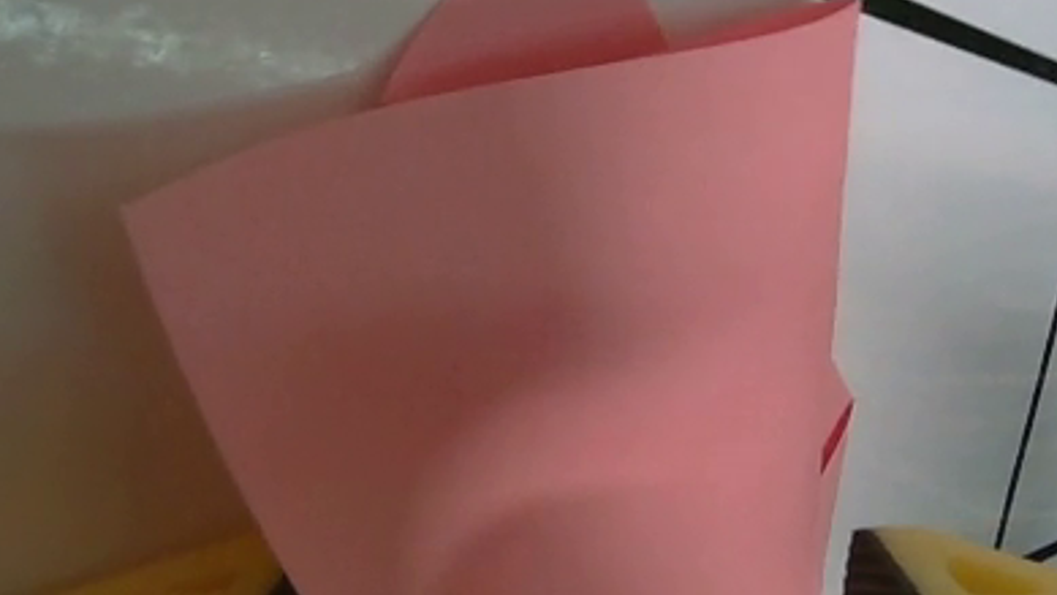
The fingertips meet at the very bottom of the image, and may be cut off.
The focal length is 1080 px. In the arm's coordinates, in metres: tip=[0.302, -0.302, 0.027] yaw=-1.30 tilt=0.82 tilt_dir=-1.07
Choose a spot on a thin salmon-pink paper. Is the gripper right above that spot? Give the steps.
Thin salmon-pink paper: pixel (498, 324)
Going straight down, the gripper lands at: (513, 522)
Error right in the picture ≈ -0.001 m
Error up in the picture ≈ 0.020 m
Picture right, in the arm's axes = (cos(yaw), sin(yaw)) = (cos(-1.30), sin(-1.30)) = (0.267, -0.964)
Picture up, in the arm's axes = (-sin(yaw), cos(yaw)) = (0.964, 0.267)
Move = error right × picture right + error up × picture up = -0.001 × (0.267, -0.964) + 0.020 × (0.964, 0.267) = (0.019, 0.006) m
Goal = tip + move = (0.302, -0.302) + (0.019, 0.006) = (0.321, -0.296) m
Length of the move = √(0.019² + 0.006²) = 0.01992 m
Lined up (within 0.02 m)? 0.01992 < 0.02, so yes
